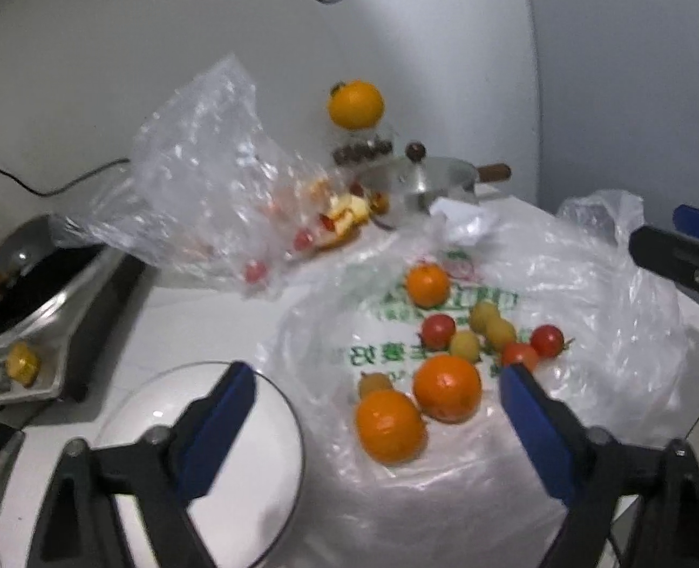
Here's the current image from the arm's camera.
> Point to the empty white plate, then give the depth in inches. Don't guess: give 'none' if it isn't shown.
(269,468), 7.2 inches
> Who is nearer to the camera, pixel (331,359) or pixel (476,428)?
Pixel (476,428) is closest.
